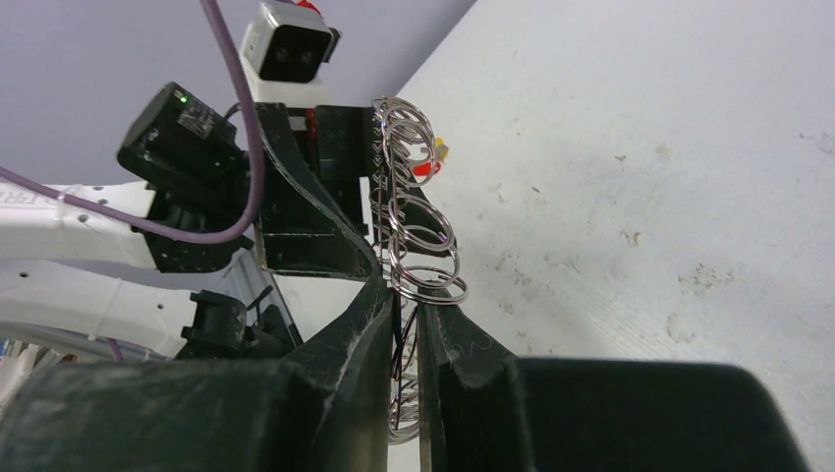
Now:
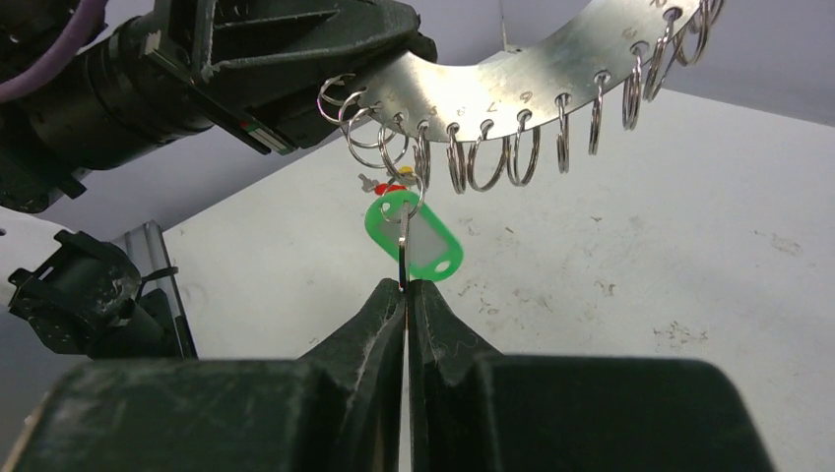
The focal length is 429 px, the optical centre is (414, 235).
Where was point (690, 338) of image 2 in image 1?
[716, 281]
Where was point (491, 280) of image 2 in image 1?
[523, 248]
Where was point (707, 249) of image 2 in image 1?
[740, 170]
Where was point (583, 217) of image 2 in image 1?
[607, 159]
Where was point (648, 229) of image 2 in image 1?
[675, 159]
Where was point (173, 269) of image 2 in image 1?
[272, 292]
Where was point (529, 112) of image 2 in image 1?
moved
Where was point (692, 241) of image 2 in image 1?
[724, 164]
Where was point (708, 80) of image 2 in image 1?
out of view
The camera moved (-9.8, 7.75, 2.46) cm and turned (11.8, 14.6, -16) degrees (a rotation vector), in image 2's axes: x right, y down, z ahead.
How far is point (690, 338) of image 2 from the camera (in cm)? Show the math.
Same point in image 1: (716, 281)
Lens distortion: small
Without the rotation = (716, 281) rotated by (-11.8, -14.6, 16) degrees = (555, 424)
Parallax in x = 555 - 690 = -135 px
Pixels from centre = 555 - 414 = 141 px
Depth = (focal length * move right - pixels from centre * move ahead) / parallax = (429 * (-9.8) - 141 * 2.46) / (-135) = (-4204.2 - 346.86) / (-135) = -4551.06 / (-135) = 33.7 cm
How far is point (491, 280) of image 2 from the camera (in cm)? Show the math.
Same point in image 1: (523, 248)
Lens distortion: small
Without the rotation = (523, 248) rotated by (-11.8, -14.6, 16) degrees = (394, 351)
Parallax in x = 394 - 491 = -97 px
Pixels from centre = 394 - 414 = -20 px
Depth = (focal length * move right - pixels from centre * move ahead) / parallax = (429 * (-9.8) - (-20) * 2.46) / (-97) = (-4204.2 - (-49.2)) / (-97) = -4155 / (-97) = 42.8 cm
